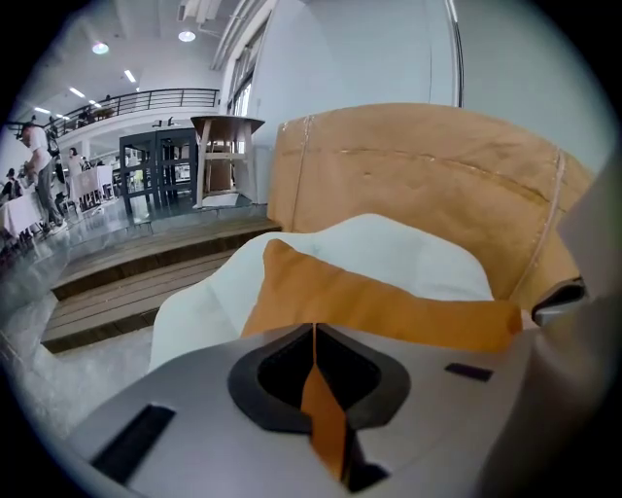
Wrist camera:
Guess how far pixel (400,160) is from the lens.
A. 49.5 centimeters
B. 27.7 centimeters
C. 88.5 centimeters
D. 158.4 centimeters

A

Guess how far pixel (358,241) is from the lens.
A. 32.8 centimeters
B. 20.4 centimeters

A

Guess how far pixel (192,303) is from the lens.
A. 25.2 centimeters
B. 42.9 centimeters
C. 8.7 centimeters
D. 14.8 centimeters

A

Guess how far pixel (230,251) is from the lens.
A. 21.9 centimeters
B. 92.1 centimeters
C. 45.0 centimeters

B

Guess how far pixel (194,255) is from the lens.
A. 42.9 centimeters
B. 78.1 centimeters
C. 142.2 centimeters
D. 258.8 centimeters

B

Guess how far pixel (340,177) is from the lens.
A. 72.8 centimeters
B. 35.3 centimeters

A

